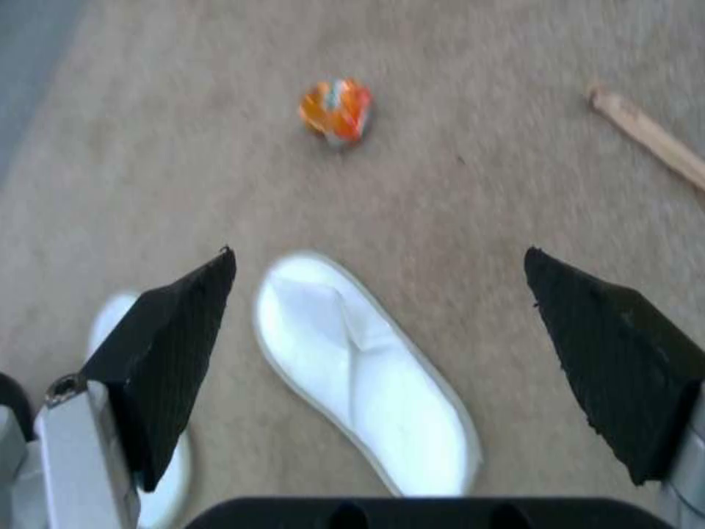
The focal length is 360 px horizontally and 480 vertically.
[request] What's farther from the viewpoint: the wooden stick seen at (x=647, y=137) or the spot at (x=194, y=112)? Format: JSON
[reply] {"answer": "spot at (x=194, y=112)"}
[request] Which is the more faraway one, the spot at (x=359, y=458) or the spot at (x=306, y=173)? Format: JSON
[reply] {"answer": "spot at (x=306, y=173)"}
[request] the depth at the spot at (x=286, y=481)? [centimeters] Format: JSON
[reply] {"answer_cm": 33.3}
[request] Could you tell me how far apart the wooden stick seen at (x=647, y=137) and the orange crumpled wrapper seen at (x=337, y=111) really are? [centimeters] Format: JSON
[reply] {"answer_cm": 31.9}
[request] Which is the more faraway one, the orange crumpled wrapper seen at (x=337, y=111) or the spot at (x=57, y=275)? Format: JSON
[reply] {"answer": "spot at (x=57, y=275)"}
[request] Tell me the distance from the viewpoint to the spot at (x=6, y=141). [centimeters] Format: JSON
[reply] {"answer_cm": 82.4}
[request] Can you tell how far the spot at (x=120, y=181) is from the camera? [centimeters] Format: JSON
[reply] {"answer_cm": 59.9}
